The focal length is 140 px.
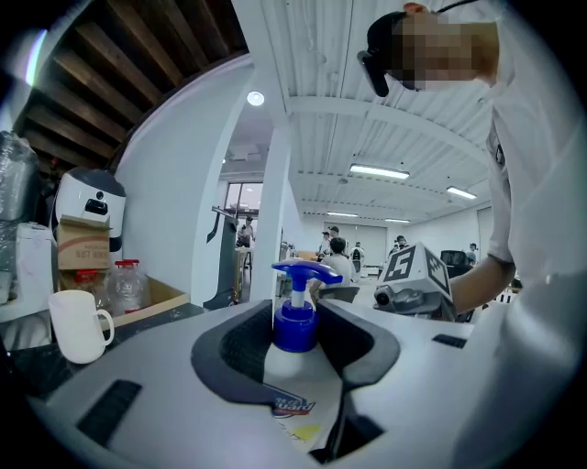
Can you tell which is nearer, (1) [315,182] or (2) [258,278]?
(2) [258,278]

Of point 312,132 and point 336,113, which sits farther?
point 312,132

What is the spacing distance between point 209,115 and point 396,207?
5531 millimetres

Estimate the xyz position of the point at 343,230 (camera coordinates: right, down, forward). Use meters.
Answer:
(1.583, -0.089, 4.252)

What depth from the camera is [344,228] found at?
4254mm

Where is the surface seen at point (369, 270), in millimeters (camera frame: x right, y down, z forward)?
(2409, 1200, 4029)

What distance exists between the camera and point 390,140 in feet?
5.785

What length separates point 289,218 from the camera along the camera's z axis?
4.258m

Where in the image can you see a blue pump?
(294, 330)

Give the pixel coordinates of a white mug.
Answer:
(78, 325)

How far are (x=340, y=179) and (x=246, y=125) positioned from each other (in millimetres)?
2267

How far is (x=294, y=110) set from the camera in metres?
1.376

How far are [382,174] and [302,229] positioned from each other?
8.989ft

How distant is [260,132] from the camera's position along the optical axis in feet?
8.228

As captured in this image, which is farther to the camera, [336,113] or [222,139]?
[336,113]

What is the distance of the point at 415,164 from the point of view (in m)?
2.115

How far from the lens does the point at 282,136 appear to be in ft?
5.286

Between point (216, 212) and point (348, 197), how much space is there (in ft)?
12.799

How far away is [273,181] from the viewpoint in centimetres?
151.1
